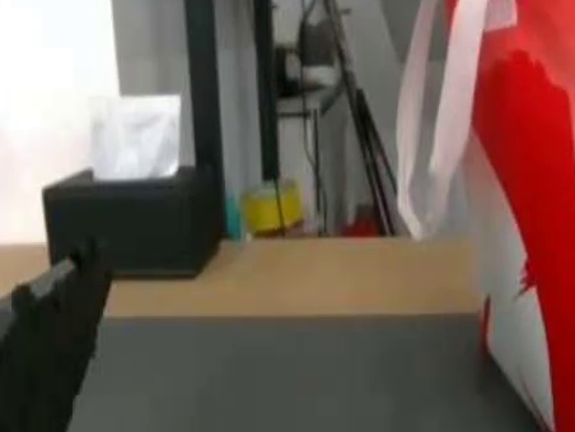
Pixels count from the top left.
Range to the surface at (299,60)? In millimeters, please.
About 2486 millimeters
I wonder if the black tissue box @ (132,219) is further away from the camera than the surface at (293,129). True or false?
False
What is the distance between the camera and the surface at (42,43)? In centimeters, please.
About 96.0 centimeters
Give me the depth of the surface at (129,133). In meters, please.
About 0.858 meters
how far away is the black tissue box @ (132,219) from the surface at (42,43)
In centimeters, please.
About 31.2 centimeters
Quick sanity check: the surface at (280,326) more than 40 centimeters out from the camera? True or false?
True
